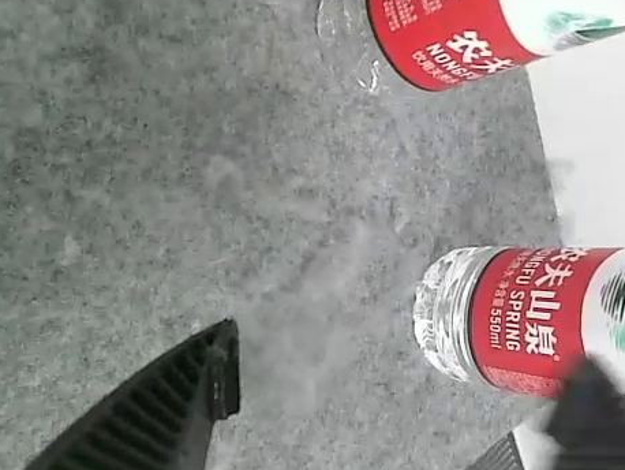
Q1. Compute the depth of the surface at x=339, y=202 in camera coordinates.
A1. 25.7 centimeters

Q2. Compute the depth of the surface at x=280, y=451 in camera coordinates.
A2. 23.7 centimeters

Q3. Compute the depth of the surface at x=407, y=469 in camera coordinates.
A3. 27.3 centimeters

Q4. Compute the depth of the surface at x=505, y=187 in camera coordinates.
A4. 31.8 centimeters

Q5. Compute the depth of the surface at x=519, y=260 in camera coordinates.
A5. 26.0 centimeters

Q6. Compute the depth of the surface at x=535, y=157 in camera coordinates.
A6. 33.3 centimeters

